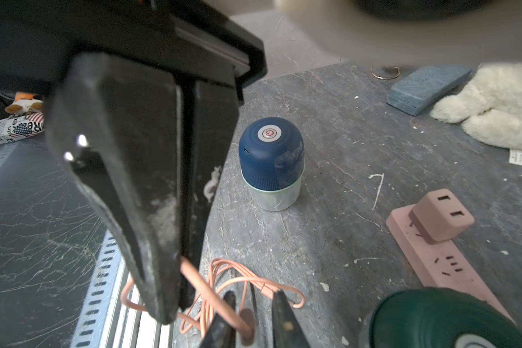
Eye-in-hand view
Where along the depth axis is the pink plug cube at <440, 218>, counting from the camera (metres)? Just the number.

0.209

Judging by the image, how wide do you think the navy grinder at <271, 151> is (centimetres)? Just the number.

8.0

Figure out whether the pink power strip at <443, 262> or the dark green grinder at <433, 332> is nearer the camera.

dark green grinder

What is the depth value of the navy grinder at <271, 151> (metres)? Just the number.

0.235

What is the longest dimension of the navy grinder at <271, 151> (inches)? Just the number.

4.9

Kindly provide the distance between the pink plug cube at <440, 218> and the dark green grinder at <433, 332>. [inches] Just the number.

4.9

